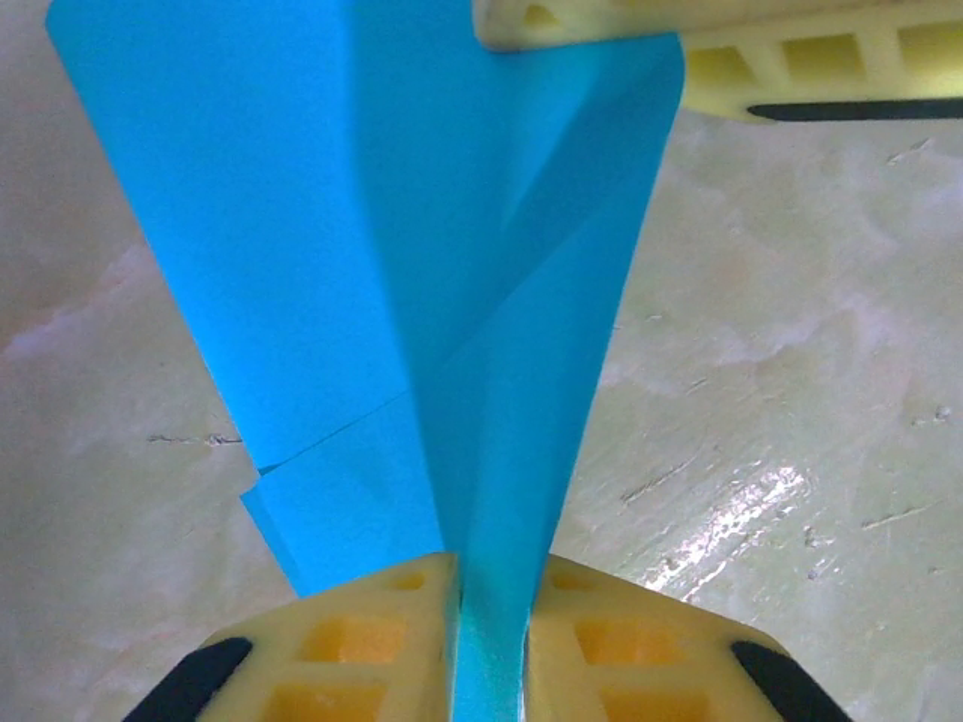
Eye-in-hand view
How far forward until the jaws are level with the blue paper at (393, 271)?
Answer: 0.039m
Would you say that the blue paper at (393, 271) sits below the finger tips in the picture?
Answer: no
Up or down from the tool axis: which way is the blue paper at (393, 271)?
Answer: up
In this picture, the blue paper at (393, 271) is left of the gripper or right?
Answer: left
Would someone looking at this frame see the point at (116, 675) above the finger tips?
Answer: no
